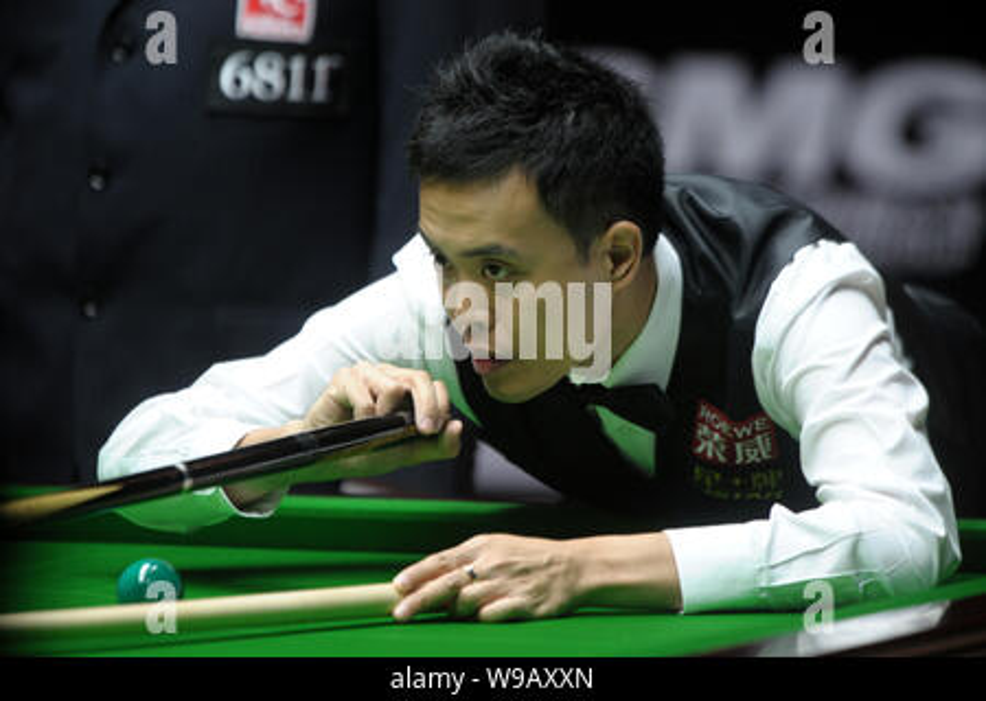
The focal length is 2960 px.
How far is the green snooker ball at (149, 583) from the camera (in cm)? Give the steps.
Endpoints: (116, 584), (182, 580)
True size ≈ 9.0 cm
Apparent size = sqrt((182 - 116)^2 + (584 - 580)^2) = 66 px
Distance = focal length * true size / apparent size = 2960 * 9.0 / 66 = 403.6 cm
